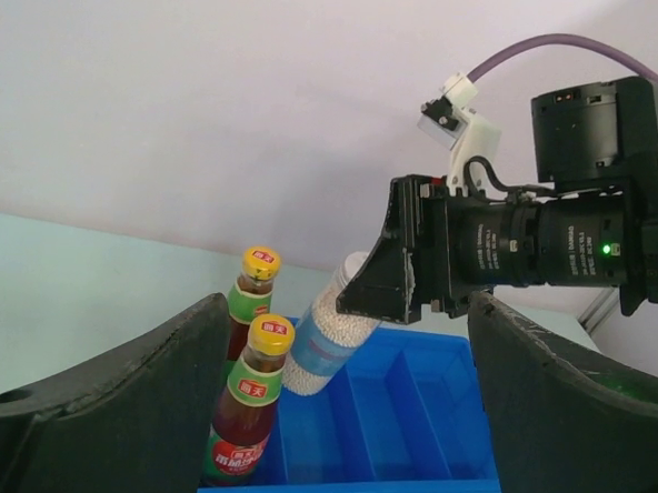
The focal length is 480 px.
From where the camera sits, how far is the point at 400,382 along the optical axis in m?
0.573

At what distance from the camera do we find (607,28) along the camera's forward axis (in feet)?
1.982

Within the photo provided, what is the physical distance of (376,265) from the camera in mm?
352

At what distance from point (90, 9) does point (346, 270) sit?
40.5 cm

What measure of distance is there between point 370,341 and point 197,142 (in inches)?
13.18

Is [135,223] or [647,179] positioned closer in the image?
[647,179]

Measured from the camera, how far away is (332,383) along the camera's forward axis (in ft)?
1.827

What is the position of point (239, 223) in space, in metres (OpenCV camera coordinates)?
(-0.130, -0.033, 0.704)

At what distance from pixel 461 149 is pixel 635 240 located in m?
0.123

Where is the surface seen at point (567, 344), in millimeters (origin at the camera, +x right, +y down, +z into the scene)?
(50, 21, 97)

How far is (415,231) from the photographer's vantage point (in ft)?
1.060

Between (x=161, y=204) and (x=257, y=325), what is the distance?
383 mm

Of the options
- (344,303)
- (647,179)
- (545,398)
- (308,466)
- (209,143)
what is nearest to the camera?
(545,398)

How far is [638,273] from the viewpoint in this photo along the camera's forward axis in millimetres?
256

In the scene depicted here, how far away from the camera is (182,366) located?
0.109 meters

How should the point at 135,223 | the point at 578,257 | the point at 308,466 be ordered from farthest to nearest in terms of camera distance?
1. the point at 135,223
2. the point at 308,466
3. the point at 578,257

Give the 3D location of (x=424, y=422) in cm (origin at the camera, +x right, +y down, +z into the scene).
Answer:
(10.4, 19.2, 51.3)

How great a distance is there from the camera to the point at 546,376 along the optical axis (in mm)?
88

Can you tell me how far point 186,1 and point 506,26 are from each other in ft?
1.256

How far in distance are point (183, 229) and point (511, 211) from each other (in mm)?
510

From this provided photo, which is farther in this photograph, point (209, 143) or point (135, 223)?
point (135, 223)

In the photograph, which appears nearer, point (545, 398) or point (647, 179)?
point (545, 398)

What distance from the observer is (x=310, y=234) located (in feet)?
2.409
